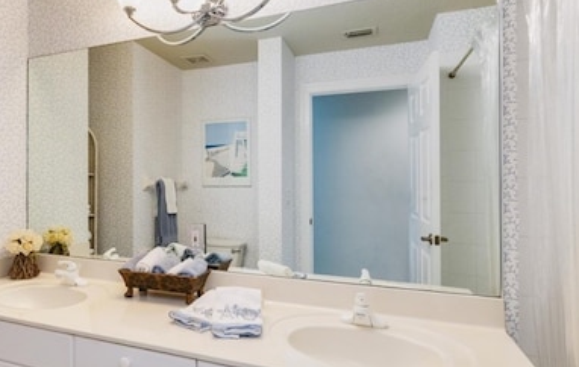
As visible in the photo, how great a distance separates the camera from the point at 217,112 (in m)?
1.64

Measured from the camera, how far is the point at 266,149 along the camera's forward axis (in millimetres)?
1608

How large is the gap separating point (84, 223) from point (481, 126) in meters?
1.73

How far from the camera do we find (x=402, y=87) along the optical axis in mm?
1522

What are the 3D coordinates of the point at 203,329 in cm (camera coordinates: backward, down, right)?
(-122, 47, -28)

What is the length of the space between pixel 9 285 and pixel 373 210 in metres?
1.63

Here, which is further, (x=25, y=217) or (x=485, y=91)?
(x=25, y=217)

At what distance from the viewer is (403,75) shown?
4.96 feet

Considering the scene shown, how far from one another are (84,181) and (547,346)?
1890 millimetres

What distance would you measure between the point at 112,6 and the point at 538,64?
1693 millimetres

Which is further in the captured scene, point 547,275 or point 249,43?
point 249,43

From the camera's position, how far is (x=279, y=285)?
1547 millimetres

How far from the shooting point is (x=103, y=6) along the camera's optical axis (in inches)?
66.9

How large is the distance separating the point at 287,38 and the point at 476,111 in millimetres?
726

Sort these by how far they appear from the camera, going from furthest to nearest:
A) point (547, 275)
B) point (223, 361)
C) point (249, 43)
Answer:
point (249, 43), point (547, 275), point (223, 361)

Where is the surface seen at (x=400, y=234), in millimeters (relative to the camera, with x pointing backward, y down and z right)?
(-1568, 186, 390)

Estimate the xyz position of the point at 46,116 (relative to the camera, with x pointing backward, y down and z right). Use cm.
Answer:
(-182, -36, -129)

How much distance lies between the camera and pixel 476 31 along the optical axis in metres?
1.43

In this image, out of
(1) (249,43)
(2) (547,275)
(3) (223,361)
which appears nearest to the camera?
(3) (223,361)

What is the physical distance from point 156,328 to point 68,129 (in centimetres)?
119

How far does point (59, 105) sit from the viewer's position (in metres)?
1.80

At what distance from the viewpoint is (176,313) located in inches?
49.7
